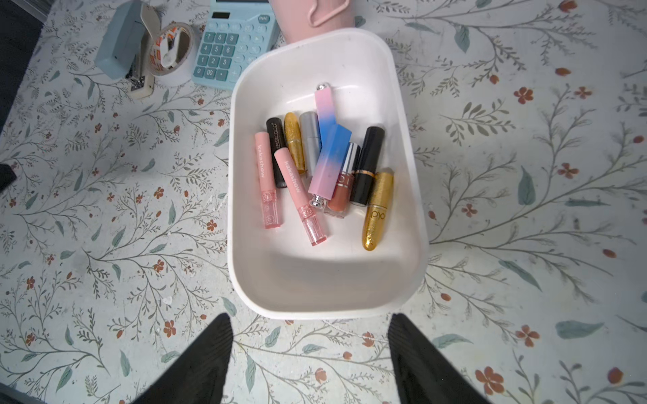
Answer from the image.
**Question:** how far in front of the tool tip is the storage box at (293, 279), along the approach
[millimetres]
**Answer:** 120 millimetres

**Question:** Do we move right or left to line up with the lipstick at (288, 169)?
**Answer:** left

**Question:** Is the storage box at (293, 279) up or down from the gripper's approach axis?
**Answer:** down

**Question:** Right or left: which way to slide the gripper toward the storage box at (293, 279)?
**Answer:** left

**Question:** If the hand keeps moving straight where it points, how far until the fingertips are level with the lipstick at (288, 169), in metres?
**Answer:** 0.17 metres

